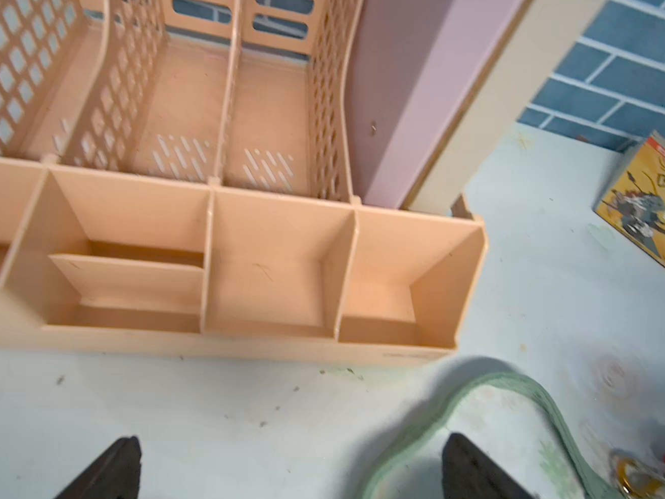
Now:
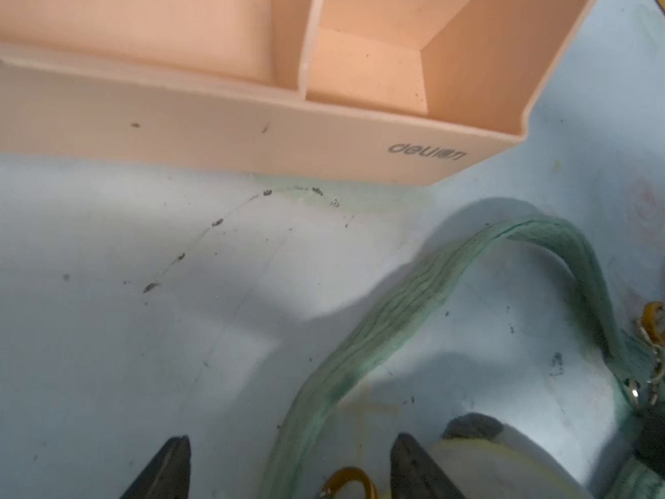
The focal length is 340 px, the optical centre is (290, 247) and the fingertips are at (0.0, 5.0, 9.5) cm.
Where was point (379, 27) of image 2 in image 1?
[383, 278]
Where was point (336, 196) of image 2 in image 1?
[361, 373]
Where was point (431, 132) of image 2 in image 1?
[400, 349]
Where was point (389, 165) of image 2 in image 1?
[387, 360]
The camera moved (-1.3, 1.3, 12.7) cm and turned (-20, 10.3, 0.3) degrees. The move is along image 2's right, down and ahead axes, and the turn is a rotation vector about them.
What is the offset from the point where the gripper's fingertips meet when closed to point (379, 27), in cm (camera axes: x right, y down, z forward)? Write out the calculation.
In image 1: (383, 278)
Lens distortion: small, but non-square pixels can throw off triangulation
Depth ≈ 14.4 cm
Right of the camera ≈ 3.8 cm
Down from the camera ≈ -8.8 cm
Offset = (right, down, depth) - fingertips = (3.8, -8.8, 14.4) - (0.0, 5.0, 9.5) = (3.8, -13.8, 4.9) cm
Between the fingers? no
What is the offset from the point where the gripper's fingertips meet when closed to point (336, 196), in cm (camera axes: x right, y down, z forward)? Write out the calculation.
In image 1: (361, 373)
Lens distortion: small, but non-square pixels can throw off triangulation
Depth ≈ 13.6 cm
Right of the camera = (x - centre x) * depth / focal length = (336 - 290) * 13.6 / 340 = 1.8 cm
Down from the camera = (y - centre y) * depth / focal length = (196 - 247) * 13.6 / 340 = -2.0 cm
Offset = (right, down, depth) - fingertips = (1.8, -2.0, 13.6) - (0.0, 5.0, 9.5) = (1.8, -7.0, 4.1) cm
Between the fingers? no
